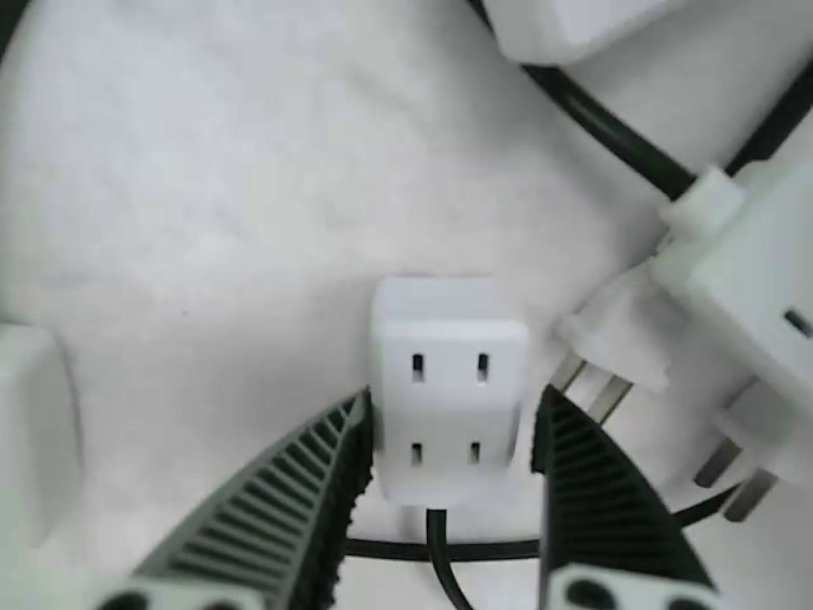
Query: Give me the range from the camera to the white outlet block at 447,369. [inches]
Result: Along the camera's viewing axis, the white outlet block at 447,369 is 4.3 inches out.
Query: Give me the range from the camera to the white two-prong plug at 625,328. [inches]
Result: Along the camera's viewing axis, the white two-prong plug at 625,328 is 4.8 inches out.
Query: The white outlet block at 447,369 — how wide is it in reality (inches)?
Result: The white outlet block at 447,369 is approximately 1.2 inches in width.
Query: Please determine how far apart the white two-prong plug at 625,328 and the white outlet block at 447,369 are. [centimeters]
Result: Taking depth into account, the white two-prong plug at 625,328 and the white outlet block at 447,369 are 4.2 centimeters apart.
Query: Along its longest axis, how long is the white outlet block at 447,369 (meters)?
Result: The longest side of the white outlet block at 447,369 is approximately 0.050 meters.
